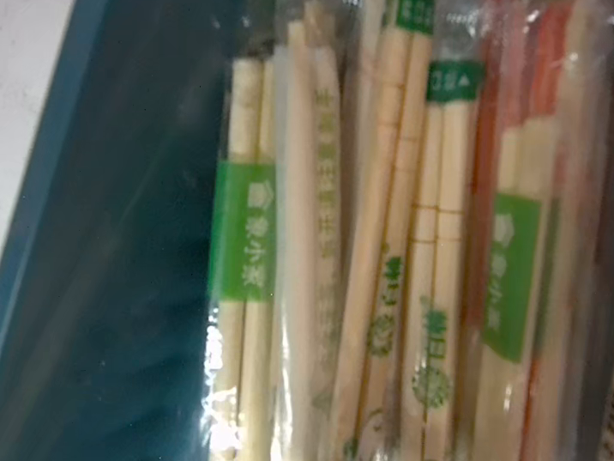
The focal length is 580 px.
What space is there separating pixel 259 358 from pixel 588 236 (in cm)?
6.9

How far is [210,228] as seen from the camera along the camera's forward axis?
0.136 metres

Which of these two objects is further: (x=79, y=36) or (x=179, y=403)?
(x=179, y=403)

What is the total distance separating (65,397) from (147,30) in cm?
7.3

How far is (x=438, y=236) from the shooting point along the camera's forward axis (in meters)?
0.113

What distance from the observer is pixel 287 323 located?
0.394 ft

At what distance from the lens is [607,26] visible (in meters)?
0.100

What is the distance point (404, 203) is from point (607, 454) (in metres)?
0.059

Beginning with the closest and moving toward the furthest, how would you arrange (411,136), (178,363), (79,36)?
(79,36) < (411,136) < (178,363)

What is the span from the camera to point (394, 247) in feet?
0.378

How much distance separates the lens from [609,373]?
4.32 inches

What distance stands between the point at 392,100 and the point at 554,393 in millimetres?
61

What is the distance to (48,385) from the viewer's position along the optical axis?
118 mm

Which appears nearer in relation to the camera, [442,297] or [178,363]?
[442,297]

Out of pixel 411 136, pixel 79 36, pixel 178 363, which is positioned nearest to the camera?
pixel 79 36

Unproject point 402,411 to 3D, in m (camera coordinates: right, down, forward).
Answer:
(0.020, 0.035, 0.118)

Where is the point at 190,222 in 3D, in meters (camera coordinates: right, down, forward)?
(-0.026, -0.002, 0.130)

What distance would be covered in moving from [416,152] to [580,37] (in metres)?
0.034

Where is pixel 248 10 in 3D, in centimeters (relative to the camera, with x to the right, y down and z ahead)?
(-1.1, -3.9, 11.2)

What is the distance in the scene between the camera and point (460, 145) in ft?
0.360

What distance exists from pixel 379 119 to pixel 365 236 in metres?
0.022

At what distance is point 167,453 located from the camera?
16.0 cm
